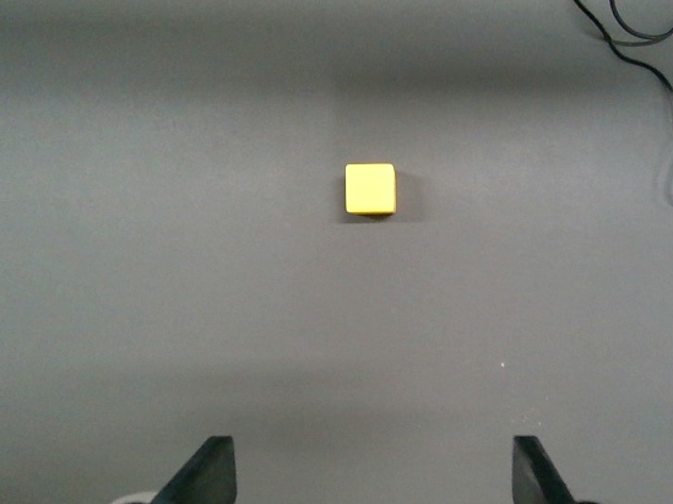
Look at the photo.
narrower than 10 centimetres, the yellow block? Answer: yes
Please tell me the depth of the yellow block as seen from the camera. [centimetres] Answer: The yellow block lies at roughly 49.6 centimetres from the camera.
